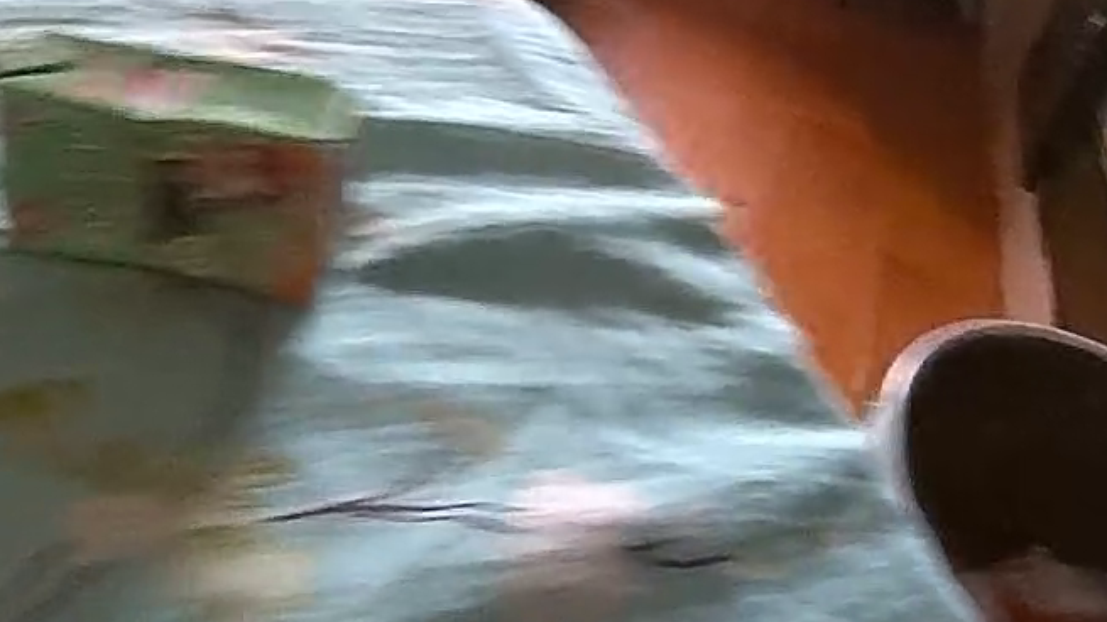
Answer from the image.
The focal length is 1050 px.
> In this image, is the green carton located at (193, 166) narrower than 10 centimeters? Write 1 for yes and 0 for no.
1
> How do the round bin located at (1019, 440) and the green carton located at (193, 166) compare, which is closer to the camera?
the green carton
